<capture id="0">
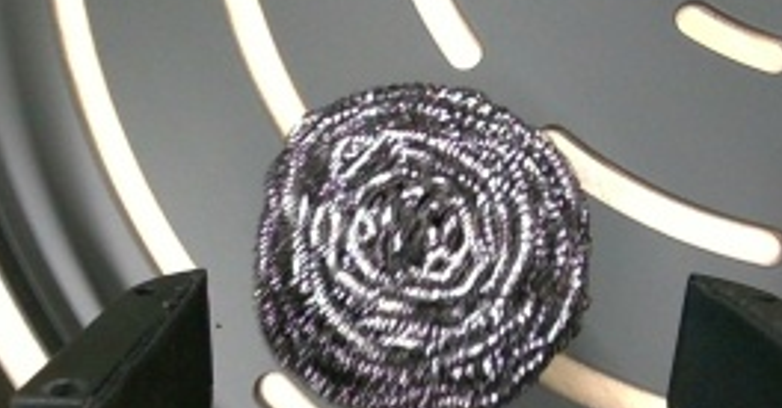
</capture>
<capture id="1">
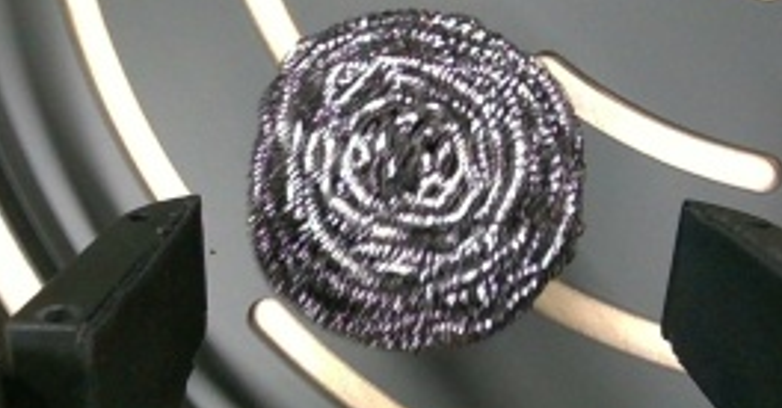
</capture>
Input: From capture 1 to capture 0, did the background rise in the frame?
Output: no
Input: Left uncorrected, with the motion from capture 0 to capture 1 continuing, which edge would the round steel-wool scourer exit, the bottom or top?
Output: top
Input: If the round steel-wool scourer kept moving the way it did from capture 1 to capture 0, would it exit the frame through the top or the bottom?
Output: the bottom
